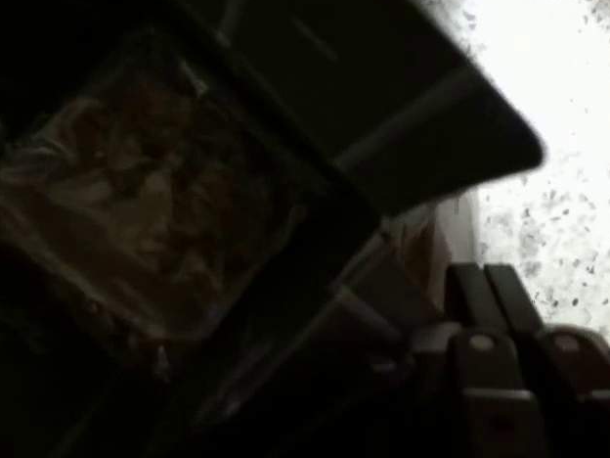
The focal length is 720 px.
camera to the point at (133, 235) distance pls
Roughly 25.0cm from the viewpoint.
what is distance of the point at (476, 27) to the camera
Its depth is about 24.4cm.
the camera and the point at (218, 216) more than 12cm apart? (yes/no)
Yes
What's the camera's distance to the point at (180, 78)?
24.6cm or so.
